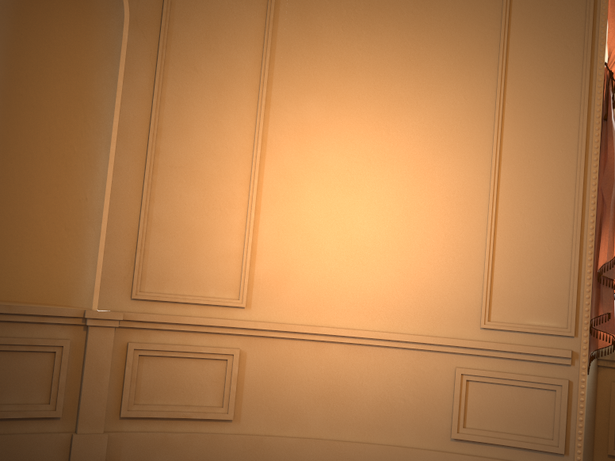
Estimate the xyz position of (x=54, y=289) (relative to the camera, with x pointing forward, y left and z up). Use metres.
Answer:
(4.44, 1.58, -0.37)

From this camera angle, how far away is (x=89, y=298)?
428cm

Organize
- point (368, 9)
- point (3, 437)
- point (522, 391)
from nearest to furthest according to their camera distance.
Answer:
1. point (3, 437)
2. point (522, 391)
3. point (368, 9)

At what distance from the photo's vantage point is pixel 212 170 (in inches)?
178

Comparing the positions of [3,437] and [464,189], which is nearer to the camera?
[3,437]

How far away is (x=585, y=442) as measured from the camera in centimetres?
417

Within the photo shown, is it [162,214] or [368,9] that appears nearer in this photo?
[162,214]

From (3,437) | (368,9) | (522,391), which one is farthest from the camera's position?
(368,9)

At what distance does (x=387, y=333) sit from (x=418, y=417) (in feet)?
1.86

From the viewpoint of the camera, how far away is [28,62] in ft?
14.8

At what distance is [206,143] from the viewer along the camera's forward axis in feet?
14.8

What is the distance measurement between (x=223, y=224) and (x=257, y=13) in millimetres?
1412

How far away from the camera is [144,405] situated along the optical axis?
4292 millimetres

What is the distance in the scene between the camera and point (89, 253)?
435 centimetres

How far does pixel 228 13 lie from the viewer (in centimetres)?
462

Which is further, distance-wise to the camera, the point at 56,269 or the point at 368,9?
the point at 368,9

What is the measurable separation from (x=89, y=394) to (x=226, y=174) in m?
1.56

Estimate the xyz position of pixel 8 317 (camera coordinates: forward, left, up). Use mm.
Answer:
(3968, 1660, -483)

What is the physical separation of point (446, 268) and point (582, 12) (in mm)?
1855

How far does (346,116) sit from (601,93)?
5.29ft

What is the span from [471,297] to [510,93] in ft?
4.45

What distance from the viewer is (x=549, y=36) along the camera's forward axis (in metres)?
4.51

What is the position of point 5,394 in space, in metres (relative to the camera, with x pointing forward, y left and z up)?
(3.97, 1.68, -0.92)
